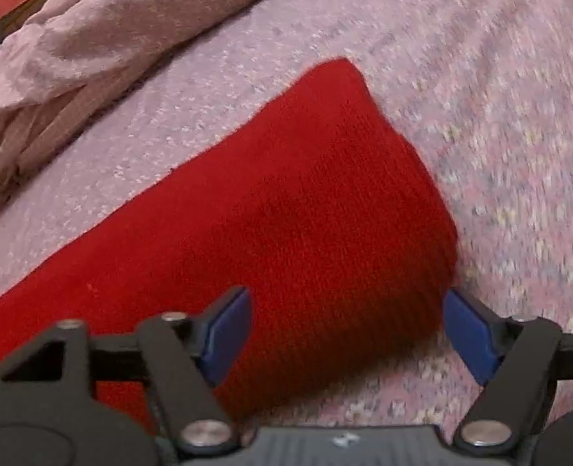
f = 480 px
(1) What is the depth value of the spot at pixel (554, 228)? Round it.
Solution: 0.19 meters.
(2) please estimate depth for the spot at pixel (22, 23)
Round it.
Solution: 2.08 meters.
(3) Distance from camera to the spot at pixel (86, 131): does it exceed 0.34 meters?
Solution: Yes.
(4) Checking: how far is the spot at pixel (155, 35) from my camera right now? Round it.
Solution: 0.65 meters.
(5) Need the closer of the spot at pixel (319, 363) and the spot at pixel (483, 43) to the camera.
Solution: The spot at pixel (319, 363).
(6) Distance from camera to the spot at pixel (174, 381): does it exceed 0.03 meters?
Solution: Yes.
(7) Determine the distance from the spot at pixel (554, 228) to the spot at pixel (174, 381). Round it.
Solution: 0.18 meters.
